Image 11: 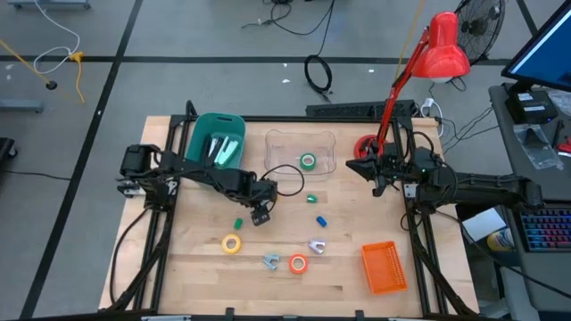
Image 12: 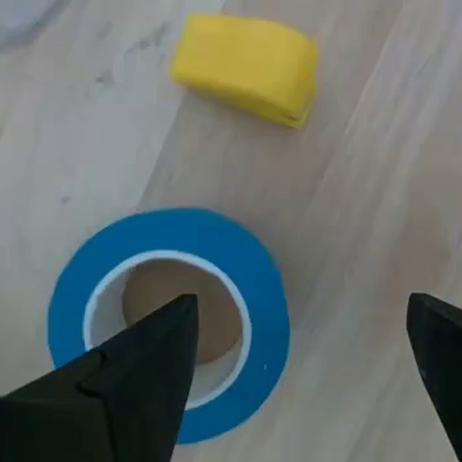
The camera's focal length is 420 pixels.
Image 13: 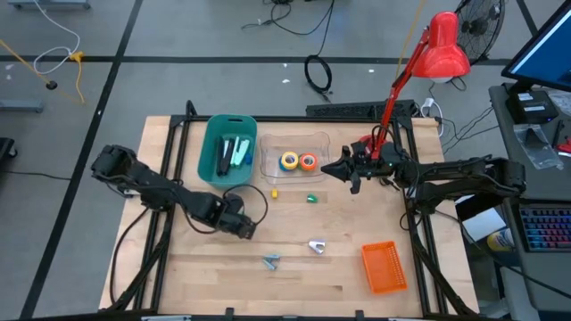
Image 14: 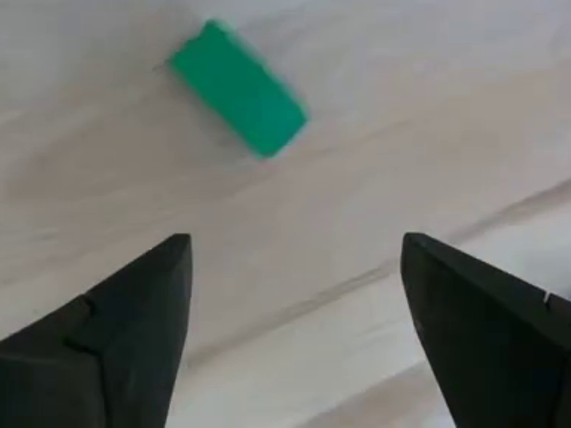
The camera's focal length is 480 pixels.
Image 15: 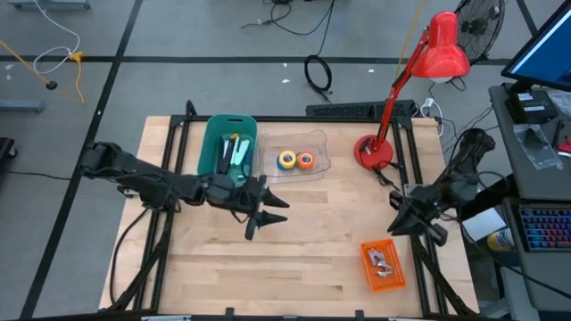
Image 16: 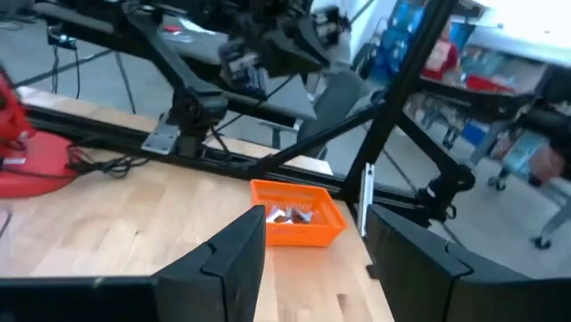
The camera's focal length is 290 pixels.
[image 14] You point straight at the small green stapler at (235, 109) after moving 1.5 cm left and 2.2 cm up.
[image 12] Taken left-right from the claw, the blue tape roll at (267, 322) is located 0.9 cm left.
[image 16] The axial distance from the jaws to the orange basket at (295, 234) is 29.9 cm.
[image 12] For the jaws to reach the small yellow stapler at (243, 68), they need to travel 1.5 cm left, 5.9 cm up and 0.5 cm forward.
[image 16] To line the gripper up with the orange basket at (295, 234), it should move 0.0 cm left and 20.8 cm down.
